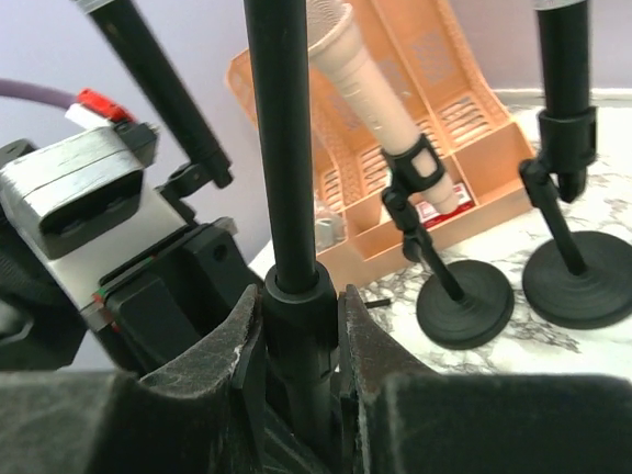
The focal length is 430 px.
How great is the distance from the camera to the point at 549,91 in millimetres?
324

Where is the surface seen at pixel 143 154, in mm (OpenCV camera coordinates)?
(-70, -34, 177)

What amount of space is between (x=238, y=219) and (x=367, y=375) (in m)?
0.77

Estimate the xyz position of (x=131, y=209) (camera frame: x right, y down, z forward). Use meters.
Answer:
(-0.078, -0.012, 0.184)

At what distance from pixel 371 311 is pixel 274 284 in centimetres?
46.5

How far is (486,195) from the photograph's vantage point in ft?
1.88

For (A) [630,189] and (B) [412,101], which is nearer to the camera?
(A) [630,189]

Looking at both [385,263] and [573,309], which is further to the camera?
[385,263]

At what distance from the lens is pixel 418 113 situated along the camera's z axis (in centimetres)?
77.3

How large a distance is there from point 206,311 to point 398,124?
8.80 inches

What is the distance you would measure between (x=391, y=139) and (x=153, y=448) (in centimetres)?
33.6

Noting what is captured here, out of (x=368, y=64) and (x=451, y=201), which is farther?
(x=451, y=201)

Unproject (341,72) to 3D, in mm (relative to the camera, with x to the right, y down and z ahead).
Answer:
(19, -119, 310)

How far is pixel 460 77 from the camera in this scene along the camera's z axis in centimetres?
73.0

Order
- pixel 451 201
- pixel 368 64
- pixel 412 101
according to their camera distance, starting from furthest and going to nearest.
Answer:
pixel 412 101, pixel 451 201, pixel 368 64

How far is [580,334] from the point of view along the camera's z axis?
15.73 inches

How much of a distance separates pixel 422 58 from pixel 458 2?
0.10 m

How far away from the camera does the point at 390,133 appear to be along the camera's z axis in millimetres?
347

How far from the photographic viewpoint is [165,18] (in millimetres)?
671

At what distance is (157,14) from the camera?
0.67m

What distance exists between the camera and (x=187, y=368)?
8.0 cm

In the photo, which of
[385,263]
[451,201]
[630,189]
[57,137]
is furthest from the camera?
[57,137]
